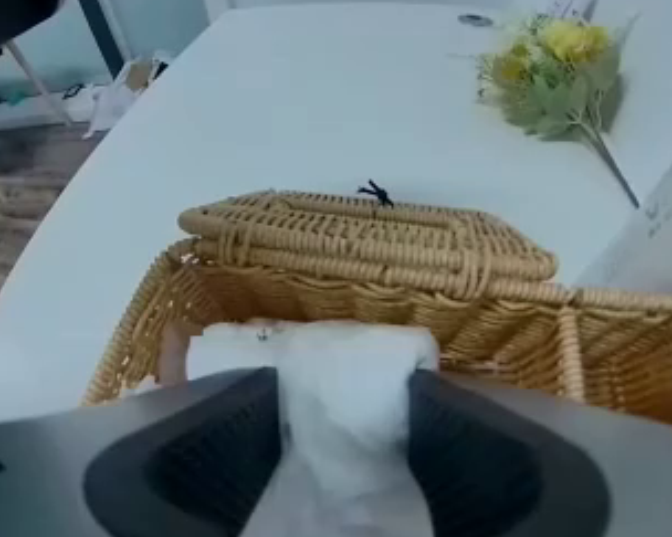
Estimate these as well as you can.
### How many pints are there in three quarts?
Six pints

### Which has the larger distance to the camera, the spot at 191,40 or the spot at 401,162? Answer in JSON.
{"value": "spot at 191,40"}

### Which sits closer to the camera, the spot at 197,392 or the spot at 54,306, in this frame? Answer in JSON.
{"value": "spot at 197,392"}

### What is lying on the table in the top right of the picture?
A bunch of yellow flowers

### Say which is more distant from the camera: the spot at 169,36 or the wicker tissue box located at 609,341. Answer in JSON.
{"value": "spot at 169,36"}

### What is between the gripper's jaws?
A soft white item, like tissue or cloth

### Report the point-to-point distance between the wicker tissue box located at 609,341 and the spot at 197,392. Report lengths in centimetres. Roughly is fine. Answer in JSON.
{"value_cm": 18}

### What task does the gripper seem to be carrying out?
Moving something white into or out of a container

